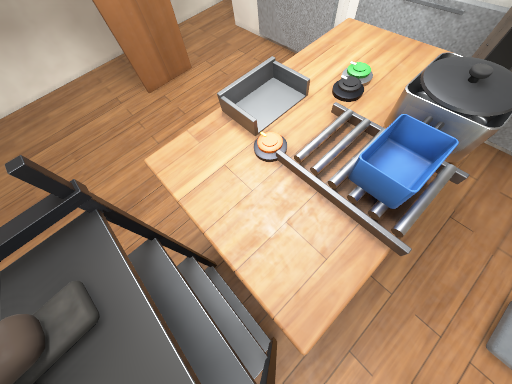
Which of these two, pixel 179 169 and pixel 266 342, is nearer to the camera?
pixel 179 169

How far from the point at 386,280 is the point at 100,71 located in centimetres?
343.1

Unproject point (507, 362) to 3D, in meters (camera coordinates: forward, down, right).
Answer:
(0.925, 0.761, 1.122)

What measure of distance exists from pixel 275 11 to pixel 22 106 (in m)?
2.862

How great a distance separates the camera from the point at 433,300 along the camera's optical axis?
43.09 inches

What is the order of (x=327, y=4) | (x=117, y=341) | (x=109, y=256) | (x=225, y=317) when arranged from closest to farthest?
1. (x=117, y=341)
2. (x=109, y=256)
3. (x=225, y=317)
4. (x=327, y=4)

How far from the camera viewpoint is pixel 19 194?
170.6cm

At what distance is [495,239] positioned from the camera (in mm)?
1197

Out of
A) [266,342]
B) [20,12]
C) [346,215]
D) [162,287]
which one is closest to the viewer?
[346,215]

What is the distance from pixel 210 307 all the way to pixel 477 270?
1431 mm

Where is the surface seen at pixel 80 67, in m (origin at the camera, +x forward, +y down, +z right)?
(2.378, -1.429, -2.015)

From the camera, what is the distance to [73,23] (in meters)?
2.132

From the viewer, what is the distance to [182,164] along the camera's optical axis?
2.156 ft

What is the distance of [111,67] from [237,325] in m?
3.051

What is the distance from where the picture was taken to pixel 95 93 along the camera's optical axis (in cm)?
224.0

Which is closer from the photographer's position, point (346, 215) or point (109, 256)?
point (109, 256)

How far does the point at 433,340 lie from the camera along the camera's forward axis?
1.020 metres

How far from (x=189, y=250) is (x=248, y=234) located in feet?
1.532

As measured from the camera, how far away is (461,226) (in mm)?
1248

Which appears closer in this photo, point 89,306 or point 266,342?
point 89,306

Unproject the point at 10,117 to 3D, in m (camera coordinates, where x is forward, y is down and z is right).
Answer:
(2.197, -0.790, -2.604)

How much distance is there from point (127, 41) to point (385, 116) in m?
2.057

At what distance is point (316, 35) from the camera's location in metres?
1.851
